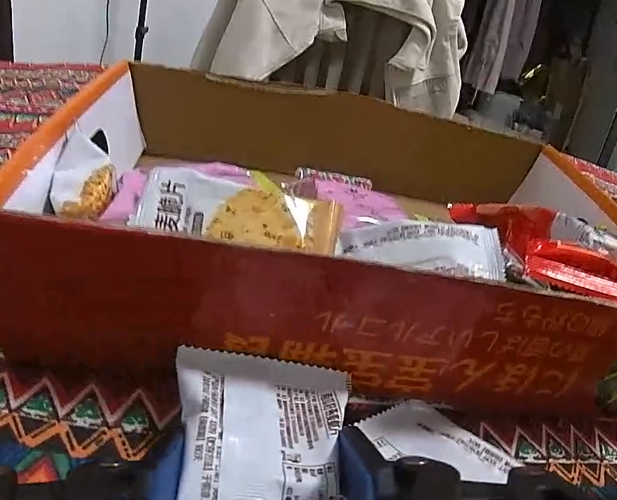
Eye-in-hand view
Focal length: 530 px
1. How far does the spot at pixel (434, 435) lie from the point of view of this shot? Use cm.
Somewhere near 18.5 centimetres.
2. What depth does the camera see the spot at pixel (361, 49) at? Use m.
Around 1.134 metres.
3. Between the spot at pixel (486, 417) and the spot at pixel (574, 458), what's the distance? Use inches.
My estimate is 1.9 inches.
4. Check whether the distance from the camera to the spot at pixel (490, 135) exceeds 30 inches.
No
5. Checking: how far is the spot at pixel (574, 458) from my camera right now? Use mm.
Estimated at 205 millimetres.
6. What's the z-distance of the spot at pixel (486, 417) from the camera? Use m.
The spot at pixel (486, 417) sits about 0.216 metres away.
